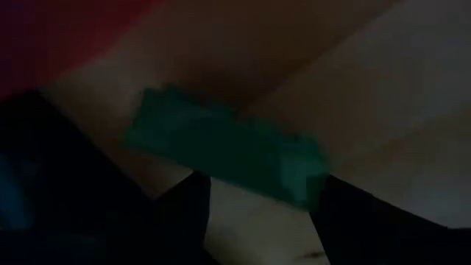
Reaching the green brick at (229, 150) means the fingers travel 1 centimetre to the left, 2 centimetres up and 2 centimetres back.
